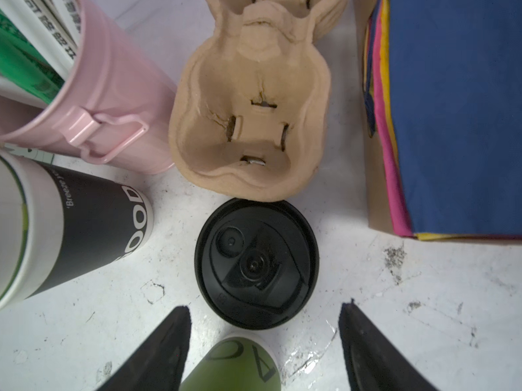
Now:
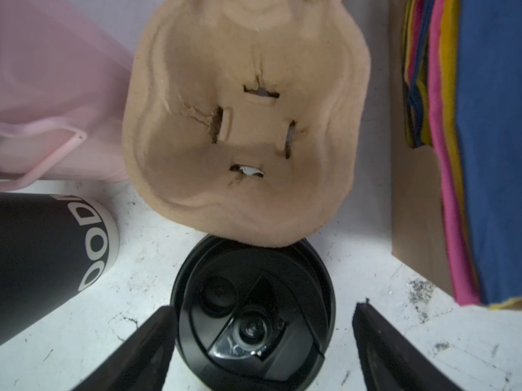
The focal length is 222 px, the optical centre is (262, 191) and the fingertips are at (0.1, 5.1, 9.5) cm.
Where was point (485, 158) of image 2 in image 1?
[413, 137]
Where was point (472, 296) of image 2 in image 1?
[406, 230]
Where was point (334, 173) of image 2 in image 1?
[309, 149]
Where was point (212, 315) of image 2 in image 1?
[225, 256]
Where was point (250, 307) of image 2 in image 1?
[253, 248]
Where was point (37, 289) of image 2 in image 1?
[103, 236]
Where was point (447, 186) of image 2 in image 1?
[387, 157]
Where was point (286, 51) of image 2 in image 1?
[279, 74]
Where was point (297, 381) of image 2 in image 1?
[287, 305]
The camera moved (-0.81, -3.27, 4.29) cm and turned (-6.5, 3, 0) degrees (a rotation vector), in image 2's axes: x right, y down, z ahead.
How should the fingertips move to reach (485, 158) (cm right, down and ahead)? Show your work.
Same point in image 1: (413, 137)
Lens distortion: small
With the camera's turn undone = (413, 137) rotated by (6.5, -3, 0) degrees = (401, 112)
Parallax in x = 401 - 485 = -84 px
Pixels from centre = 401 - 262 = 139 px
Depth = (focal length · move right - pixels from centre · move ahead) / parallax = (222 · (-0.81) - 139 · 4.29) / (-84) = (-179.82 - 596.31) / (-84) = -776.13 / (-84) = 9.2 cm
Right of the camera = (x - centre x) · depth / focal length = (485 - 262) · 9.2 / 222 = 9.2 cm
Down from the camera = (y - centre y) · depth / focal length = (158 - 191) · 9.2 / 222 = -1.4 cm
Offset = (right, down, depth) - fingertips = (9.2, -1.4, 9.2) - (0.1, 5.1, 9.5) = (9.1, -6.5, -0.3) cm
Between the fingers? no
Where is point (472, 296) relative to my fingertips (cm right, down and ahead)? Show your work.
Same point in image 1: (406, 230)
Lens distortion: small
With the camera's turn undone = (406, 230) rotated by (6.5, -3, 0) degrees = (388, 204)
Parallax in y = 204 - 296 = -92 px
Pixels from centre = 204 - 191 = 13 px
Depth = (focal length · move down - pixels from centre · move ahead) / parallax = (222 · (-3.27) - 13 · 4.29) / (-92) = (-725.94 - 55.77) / (-92) = -781.71 / (-92) = 8.5 cm
Right of the camera ≈ 8.1 cm
Down from the camera ≈ 3.8 cm
Offset = (right, down, depth) - fingertips = (8.1, 3.8, 8.5) - (0.1, 5.1, 9.5) = (8.0, -1.3, -1.0) cm
Between the fingers? no
